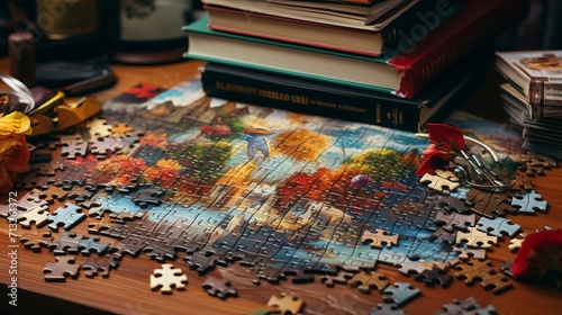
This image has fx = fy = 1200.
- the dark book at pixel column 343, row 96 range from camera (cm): 112
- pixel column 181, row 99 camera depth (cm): 118
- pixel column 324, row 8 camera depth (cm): 109
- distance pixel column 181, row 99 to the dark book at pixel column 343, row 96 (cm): 17
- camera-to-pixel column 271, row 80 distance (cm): 115
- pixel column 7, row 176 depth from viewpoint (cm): 101
